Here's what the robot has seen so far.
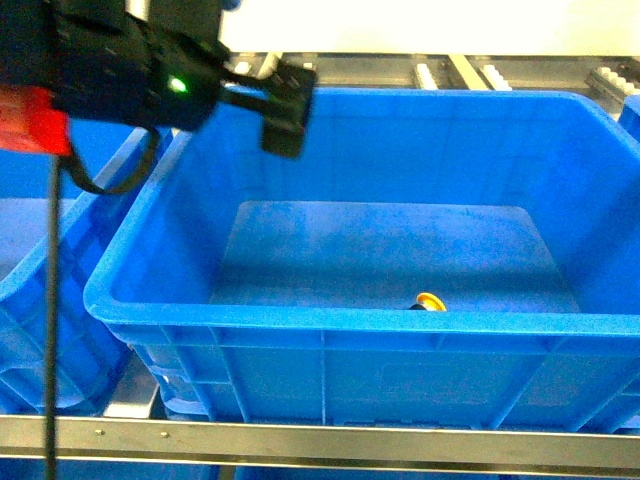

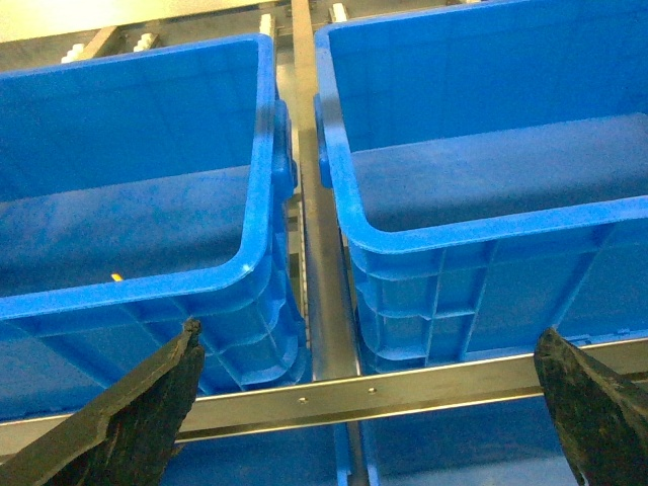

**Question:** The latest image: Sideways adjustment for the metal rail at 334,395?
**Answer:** 0.7 centimetres left

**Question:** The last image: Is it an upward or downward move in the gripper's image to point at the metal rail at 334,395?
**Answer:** Down

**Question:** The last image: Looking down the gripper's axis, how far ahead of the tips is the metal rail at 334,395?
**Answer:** ~15.1 centimetres

